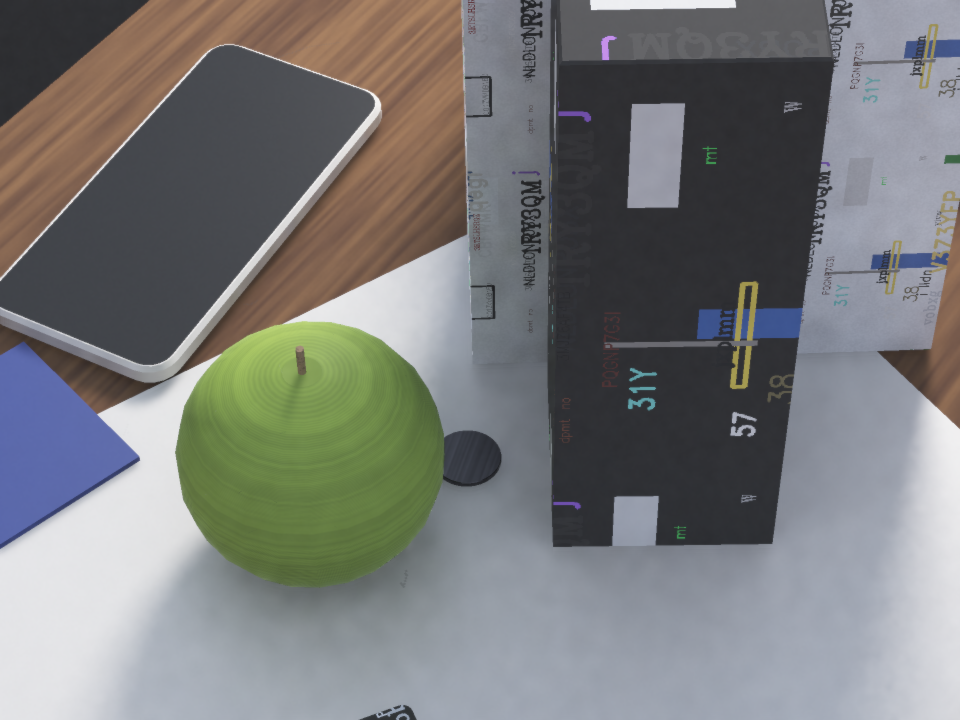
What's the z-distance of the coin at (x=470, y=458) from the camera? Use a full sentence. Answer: In this image, the depth of the coin at (x=470, y=458) is roughly 764 millimetres.
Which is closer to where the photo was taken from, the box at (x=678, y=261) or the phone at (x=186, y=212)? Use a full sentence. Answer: Of the phone at (x=186, y=212) and the box at (x=678, y=261), the one nearer the lens is the box.
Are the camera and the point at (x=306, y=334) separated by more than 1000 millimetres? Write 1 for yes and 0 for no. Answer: 0
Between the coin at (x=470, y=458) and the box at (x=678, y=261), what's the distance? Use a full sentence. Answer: The distance of the coin at (x=470, y=458) from the box at (x=678, y=261) is about 145 millimetres.
